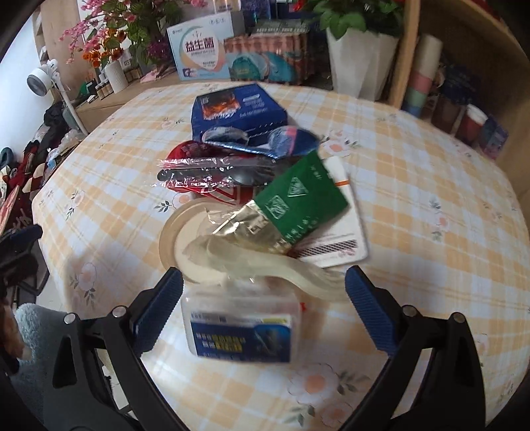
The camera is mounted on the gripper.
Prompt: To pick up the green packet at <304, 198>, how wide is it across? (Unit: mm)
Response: 45 millimetres.

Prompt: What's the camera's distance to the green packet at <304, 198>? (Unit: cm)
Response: 14.8 centimetres.

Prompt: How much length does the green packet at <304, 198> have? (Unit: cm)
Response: 8.8 centimetres.

